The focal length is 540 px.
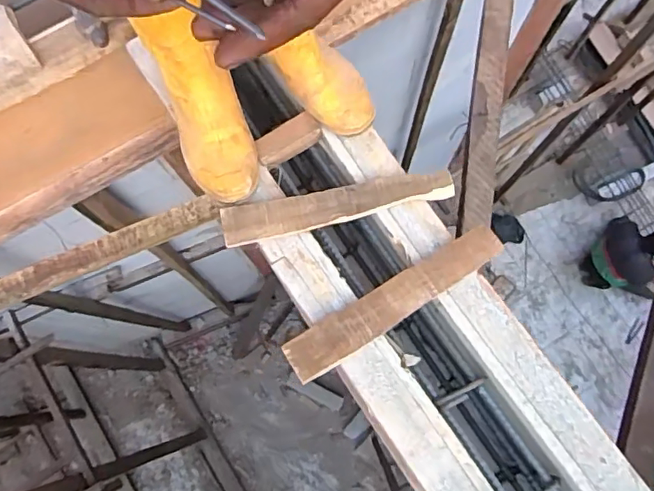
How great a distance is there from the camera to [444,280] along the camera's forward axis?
0.752m

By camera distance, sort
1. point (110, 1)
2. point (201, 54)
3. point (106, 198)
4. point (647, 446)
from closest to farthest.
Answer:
1. point (110, 1)
2. point (201, 54)
3. point (647, 446)
4. point (106, 198)

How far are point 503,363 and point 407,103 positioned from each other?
154.3 centimetres

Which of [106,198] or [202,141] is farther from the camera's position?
[106,198]

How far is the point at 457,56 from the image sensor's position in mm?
2328

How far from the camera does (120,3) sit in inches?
10.00

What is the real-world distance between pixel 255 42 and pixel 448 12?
4.831ft

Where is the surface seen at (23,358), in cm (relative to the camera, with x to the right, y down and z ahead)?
(-124.5, 46.4, 222.2)

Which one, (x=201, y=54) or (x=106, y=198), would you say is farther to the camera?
(x=106, y=198)

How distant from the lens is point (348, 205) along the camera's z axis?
2.565ft

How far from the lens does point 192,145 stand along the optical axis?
776mm

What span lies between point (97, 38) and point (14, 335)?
1.858m

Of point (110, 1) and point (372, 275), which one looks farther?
point (372, 275)

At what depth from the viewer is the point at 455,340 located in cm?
78.7

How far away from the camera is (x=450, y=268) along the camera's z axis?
75.6 centimetres

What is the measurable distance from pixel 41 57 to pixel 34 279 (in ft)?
1.547

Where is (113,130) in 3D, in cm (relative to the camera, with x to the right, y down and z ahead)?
(-45.1, -24.3, 114.6)

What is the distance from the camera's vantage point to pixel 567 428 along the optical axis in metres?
0.725

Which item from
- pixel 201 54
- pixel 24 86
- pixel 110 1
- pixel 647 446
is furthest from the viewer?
pixel 647 446

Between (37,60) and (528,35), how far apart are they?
1912mm

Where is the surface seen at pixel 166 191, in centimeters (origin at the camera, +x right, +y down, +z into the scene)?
(-52.9, -17.8, 178.7)

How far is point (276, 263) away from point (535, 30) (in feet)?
6.381

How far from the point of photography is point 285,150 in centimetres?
80.7
